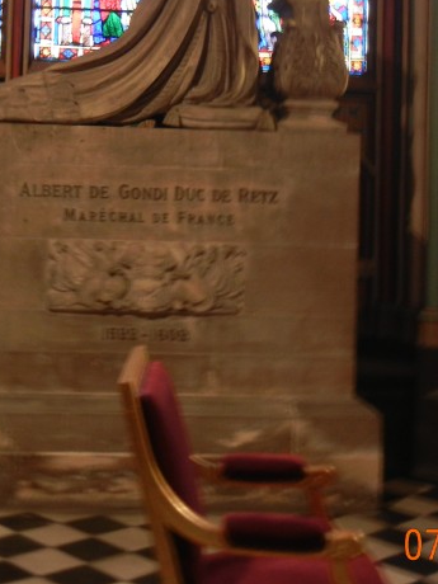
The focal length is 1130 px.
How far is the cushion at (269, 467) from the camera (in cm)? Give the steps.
Endpoints: (220, 468), (307, 468)
True span ≈ 24.0 cm
Span in pixels = 307 - 220 = 87 px
Distance from the camera = focal length · true span / span in pixels = 1130 · 24.0 / 87 = 311.7 cm
